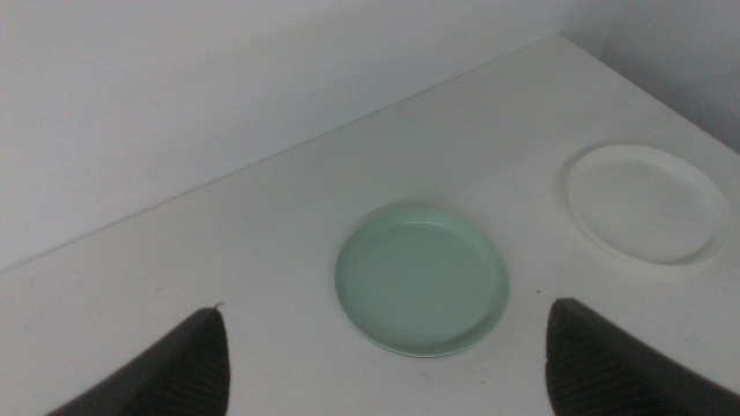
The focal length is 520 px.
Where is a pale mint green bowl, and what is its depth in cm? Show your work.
Position in the image: (420, 273)
Opposite edges: (335, 282), (508, 282)
Apparent span = 508 - 335 = 173 px
Physical span ≈ 18.6 cm
Depth = focal length * physical span / apparent span = 520 * 18.6 / 173 = 55.9 cm
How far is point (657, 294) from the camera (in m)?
0.560
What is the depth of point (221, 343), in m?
0.114
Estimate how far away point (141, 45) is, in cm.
51.0
